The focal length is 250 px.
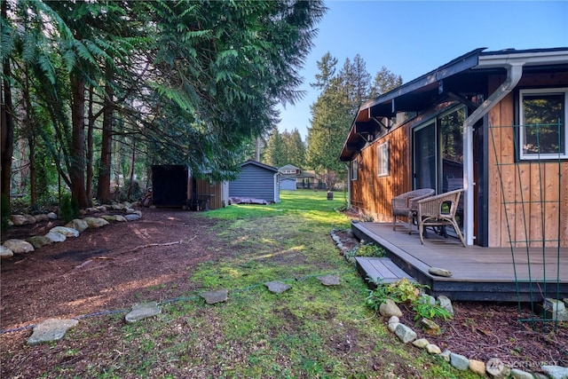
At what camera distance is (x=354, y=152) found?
10961mm

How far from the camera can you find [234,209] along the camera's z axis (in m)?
12.3

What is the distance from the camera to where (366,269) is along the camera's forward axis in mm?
3127

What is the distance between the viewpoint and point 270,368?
166 centimetres

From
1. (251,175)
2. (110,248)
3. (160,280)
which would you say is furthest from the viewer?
(251,175)

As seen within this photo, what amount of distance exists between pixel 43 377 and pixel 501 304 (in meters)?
3.73

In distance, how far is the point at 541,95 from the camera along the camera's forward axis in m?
3.41

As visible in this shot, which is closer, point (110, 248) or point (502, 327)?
point (502, 327)

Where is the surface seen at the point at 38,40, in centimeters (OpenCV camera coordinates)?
(-230, -140, 237)

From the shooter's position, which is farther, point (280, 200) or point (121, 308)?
point (280, 200)

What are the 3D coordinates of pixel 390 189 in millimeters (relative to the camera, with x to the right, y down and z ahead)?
(2876, 0, 6801)

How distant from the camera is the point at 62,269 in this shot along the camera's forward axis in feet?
11.3

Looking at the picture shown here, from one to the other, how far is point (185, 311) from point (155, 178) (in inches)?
406

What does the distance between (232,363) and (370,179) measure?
7910 millimetres

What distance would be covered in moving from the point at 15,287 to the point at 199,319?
2345mm

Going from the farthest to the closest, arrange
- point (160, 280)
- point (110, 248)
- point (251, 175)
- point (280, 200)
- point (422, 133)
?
point (280, 200) → point (251, 175) → point (422, 133) → point (110, 248) → point (160, 280)

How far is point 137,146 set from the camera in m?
10.4

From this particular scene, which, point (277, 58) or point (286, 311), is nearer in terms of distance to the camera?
point (286, 311)

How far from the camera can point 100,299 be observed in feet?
8.54

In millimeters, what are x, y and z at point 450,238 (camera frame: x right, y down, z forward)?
(2756, 808, 4188)

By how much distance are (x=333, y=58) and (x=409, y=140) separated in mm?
22742

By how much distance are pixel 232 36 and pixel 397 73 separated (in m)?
28.4

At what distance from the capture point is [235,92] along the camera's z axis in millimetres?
3936
